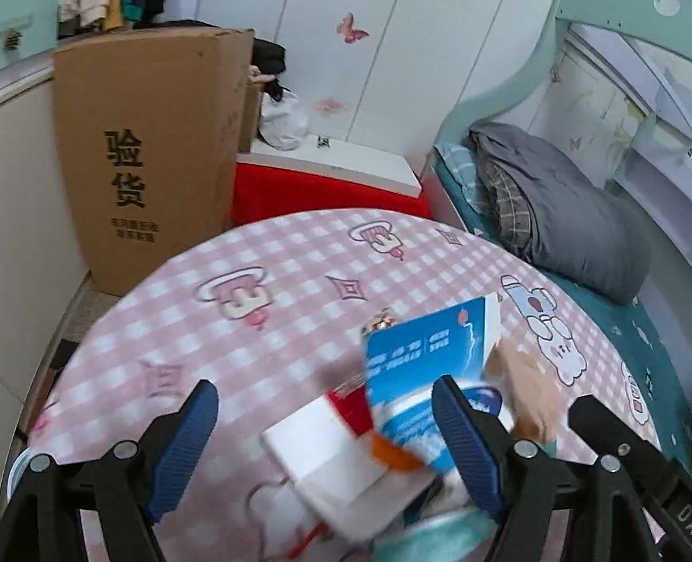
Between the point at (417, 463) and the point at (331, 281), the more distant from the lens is the point at (331, 281).
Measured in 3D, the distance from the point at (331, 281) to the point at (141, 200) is 69.8 cm.
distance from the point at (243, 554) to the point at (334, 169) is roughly 112.2 cm
